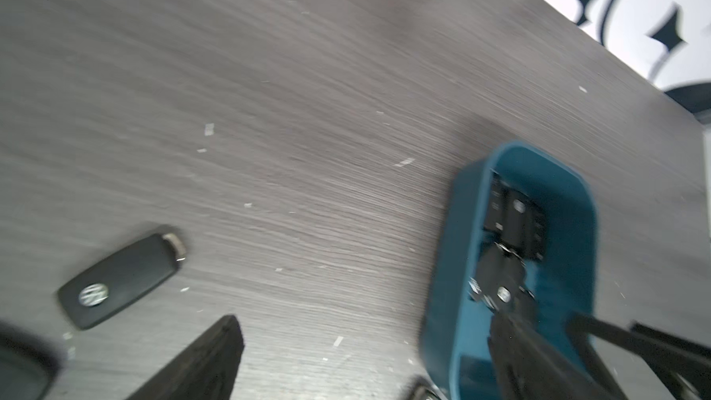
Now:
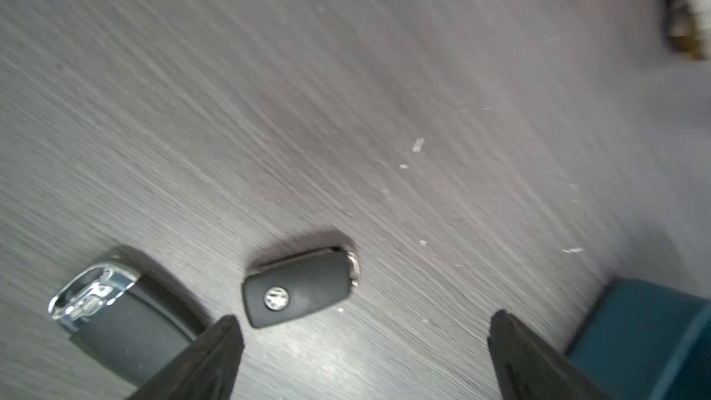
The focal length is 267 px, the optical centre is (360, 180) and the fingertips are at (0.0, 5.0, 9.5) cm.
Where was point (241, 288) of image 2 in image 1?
[58, 297]
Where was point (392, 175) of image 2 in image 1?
[193, 161]
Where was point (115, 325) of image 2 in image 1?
out of view
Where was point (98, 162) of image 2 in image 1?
out of view
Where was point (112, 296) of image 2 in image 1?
out of view
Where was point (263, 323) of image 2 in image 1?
[90, 322]
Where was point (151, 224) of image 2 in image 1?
out of view
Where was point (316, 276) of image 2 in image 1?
[134, 266]
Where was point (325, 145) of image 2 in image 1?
[114, 158]
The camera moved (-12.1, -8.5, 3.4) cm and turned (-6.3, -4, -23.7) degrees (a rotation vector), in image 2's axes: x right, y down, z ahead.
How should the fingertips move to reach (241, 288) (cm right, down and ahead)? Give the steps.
Same point in image 1: (58, 297)
Lens distortion: small
With the camera's turn undone = (58, 297) rotated by (6.3, 4, 23.7) degrees = (88, 143)
Disparity in x = 88 − 241 = -153 px
Pixels from centre = 88 − 360 = -272 px
Depth = (focal length × move right − pixels from centre × move ahead) / disparity = (267 × (-12.1) − (-272) × 3.4) / (-153) = (-3230.7 − (-924.8)) / (-153) = -2305.9 / (-153) = 15.1 cm
Right of the camera ≈ -6.7 cm
Down from the camera ≈ 5.7 cm
Offset = (right, down, depth) − fingertips = (-6.7, 5.7, 15.1) − (0.0, 5.0, 9.5) = (-6.7, 0.7, 5.6) cm
Between the fingers? no
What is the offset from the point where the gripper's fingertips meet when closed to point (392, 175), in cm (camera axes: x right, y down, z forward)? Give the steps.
Same point in image 1: (193, 161)
Lens distortion: small
With the camera's turn undone = (193, 161) rotated by (6.3, 4, 23.7) degrees = (240, 72)
Disparity in x = 240 − 392 = -152 px
Pixels from centre = 240 − 360 = -120 px
Depth = (focal length × move right − pixels from centre × move ahead) / disparity = (267 × (-12.1) − (-120) × 3.4) / (-152) = (-3230.7 − (-408)) / (-152) = -2822.7 / (-152) = 18.6 cm
Right of the camera = (x − centre x) × depth / focal length = (392 − 360) × 18.6 / 267 = 2.2 cm
Down from the camera = (y − centre y) × depth / focal length = (175 − 180) × 18.6 / 267 = -0.3 cm
Offset = (right, down, depth) − fingertips = (2.2, -0.3, 18.6) − (0.0, 5.0, 9.5) = (2.2, -5.3, 9.1) cm
Between the fingers? no
